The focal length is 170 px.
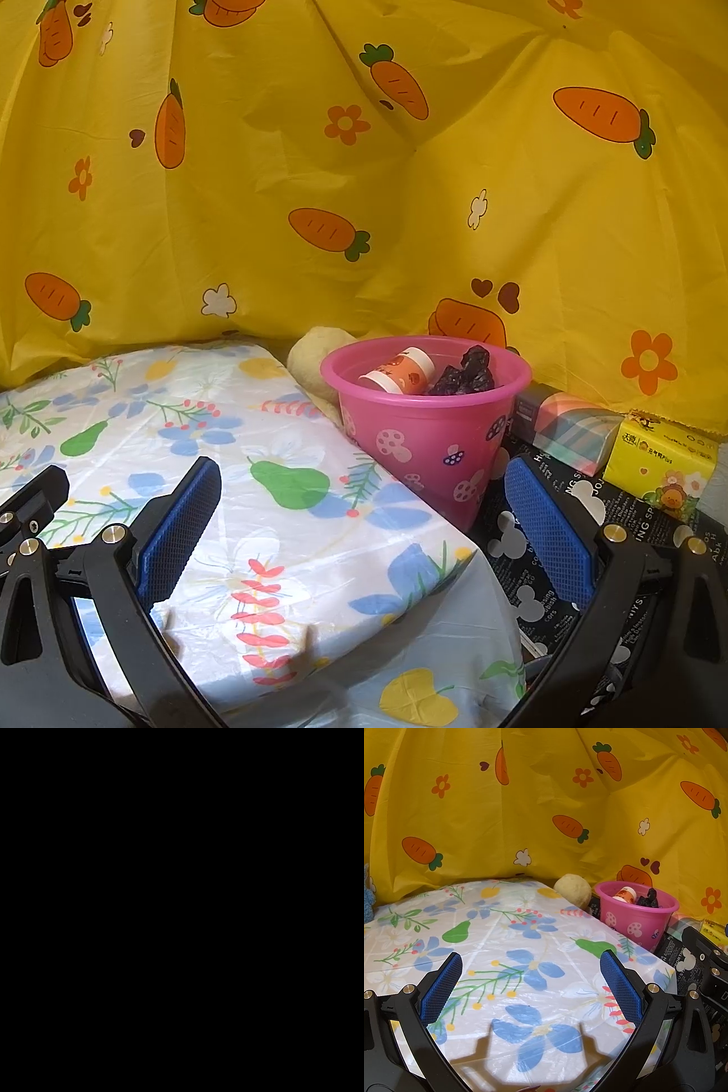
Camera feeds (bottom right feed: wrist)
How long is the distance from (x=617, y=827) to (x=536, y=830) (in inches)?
13.42

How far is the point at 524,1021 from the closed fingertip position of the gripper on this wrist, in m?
0.117

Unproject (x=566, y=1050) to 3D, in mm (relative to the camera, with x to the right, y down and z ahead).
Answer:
(28, 159, 143)

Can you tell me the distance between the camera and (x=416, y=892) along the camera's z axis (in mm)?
445

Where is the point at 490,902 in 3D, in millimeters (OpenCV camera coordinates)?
(-157, -21, 461)

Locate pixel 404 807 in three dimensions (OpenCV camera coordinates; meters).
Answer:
(-0.435, -0.326, 0.318)

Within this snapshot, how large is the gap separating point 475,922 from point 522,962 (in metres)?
0.168

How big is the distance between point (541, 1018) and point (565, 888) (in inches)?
18.04

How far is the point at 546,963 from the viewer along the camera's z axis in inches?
10.93

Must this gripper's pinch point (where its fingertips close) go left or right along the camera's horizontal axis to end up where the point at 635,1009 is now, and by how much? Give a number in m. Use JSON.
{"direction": "right", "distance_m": 0.056}

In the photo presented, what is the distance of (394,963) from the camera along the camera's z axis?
211mm

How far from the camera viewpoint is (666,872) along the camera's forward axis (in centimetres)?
49.3

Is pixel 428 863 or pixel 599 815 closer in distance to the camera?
pixel 428 863

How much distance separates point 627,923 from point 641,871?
13.27 inches

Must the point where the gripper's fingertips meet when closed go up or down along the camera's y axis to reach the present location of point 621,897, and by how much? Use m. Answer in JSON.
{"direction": "up", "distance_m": 0.063}

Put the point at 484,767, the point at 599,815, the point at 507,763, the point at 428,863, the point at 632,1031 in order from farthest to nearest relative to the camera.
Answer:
the point at 599,815
the point at 428,863
the point at 507,763
the point at 484,767
the point at 632,1031

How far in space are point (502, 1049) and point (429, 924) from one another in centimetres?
33.4

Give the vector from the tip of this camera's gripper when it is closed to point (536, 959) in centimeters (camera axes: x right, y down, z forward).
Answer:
(-0.5, 5.3, 15.4)

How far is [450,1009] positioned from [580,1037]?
169 mm

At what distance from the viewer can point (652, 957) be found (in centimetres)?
29.1

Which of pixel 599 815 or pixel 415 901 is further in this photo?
pixel 599 815

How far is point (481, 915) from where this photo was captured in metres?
0.400

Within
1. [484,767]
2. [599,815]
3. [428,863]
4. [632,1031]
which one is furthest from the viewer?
[599,815]

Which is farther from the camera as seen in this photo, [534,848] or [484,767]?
[534,848]

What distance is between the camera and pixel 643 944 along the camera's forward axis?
1.162 ft

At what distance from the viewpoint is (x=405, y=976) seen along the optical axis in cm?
19.5

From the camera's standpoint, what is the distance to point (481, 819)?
0.415 meters
